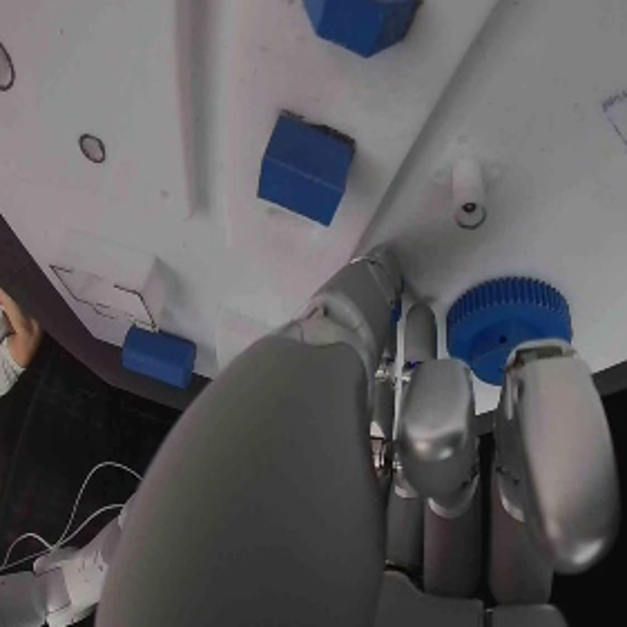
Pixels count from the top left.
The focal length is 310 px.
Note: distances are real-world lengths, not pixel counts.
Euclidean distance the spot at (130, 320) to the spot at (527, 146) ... 268 millimetres
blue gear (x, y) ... (500, 324)
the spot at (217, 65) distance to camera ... 76 millimetres
